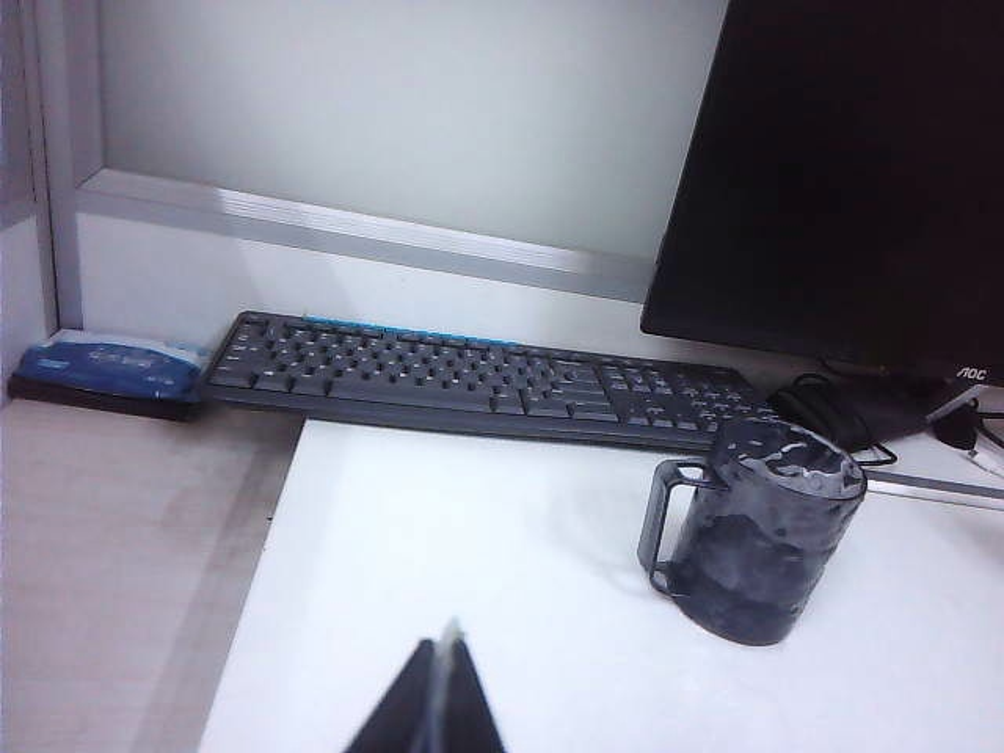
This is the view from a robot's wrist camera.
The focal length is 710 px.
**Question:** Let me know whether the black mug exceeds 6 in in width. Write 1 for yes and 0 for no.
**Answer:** 0

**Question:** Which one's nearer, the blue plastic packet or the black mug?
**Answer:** The black mug.

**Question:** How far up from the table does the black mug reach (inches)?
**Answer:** 3.7 in.

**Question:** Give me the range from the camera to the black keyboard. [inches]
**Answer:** 20.1 in.

